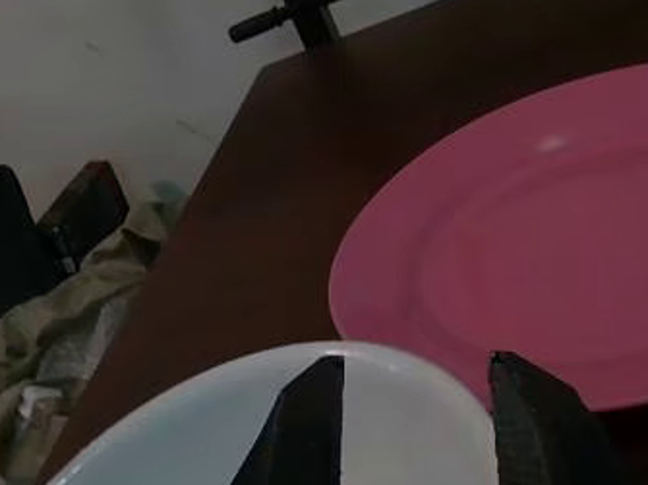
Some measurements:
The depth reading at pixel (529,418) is 87 mm.
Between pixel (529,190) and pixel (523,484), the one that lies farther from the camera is pixel (529,190).
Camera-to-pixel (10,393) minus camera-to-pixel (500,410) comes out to 784 mm.
